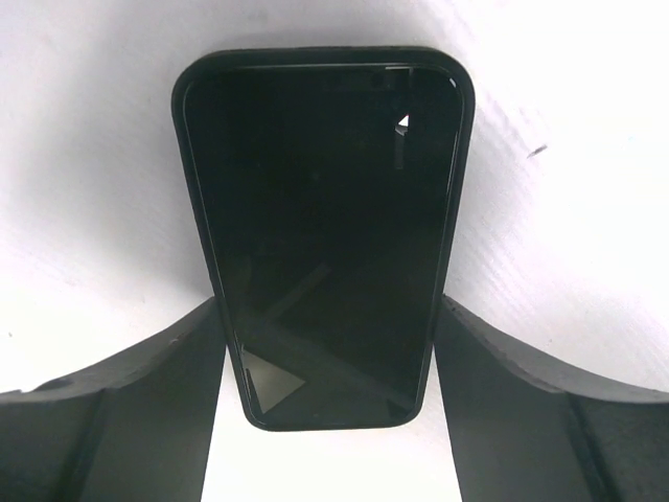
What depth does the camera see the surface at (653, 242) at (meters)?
0.133 meters

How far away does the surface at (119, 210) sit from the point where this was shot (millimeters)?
134 millimeters

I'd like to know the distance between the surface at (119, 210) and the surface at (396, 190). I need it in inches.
3.6 inches

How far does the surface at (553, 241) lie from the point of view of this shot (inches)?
5.3 inches

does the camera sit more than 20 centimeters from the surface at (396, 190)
nope

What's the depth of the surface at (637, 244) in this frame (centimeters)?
13.4 centimeters

